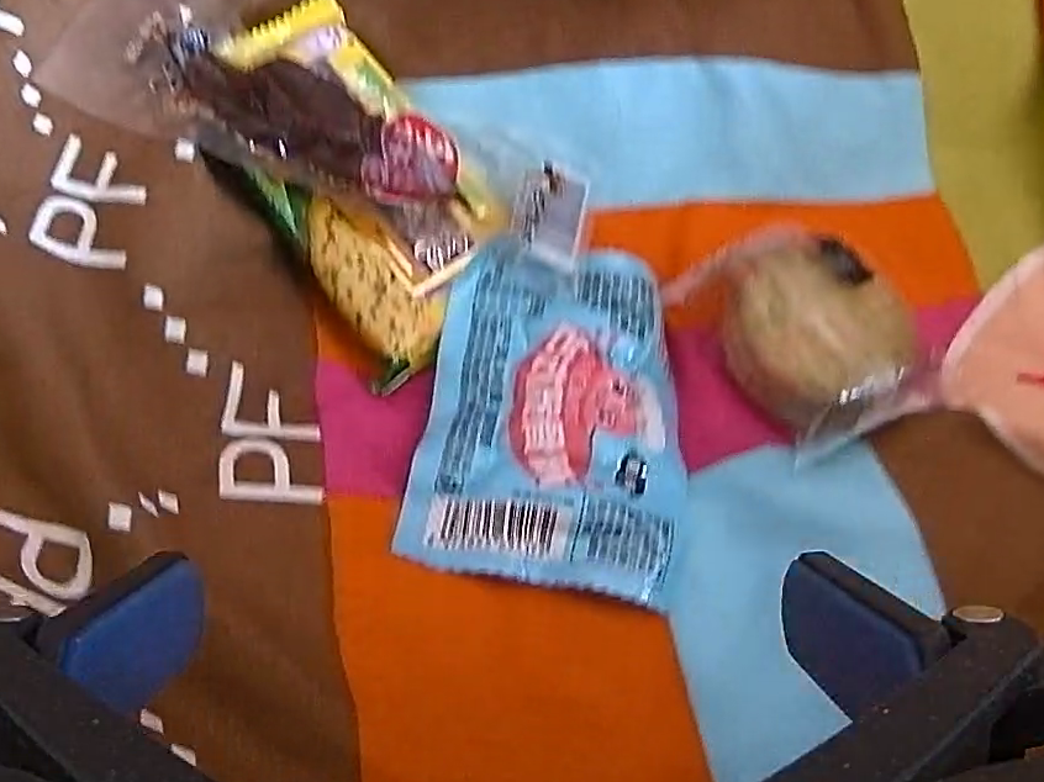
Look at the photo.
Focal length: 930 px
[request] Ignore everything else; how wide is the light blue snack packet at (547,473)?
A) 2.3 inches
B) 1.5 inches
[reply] A
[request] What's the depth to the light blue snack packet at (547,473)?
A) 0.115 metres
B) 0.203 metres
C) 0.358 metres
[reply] B
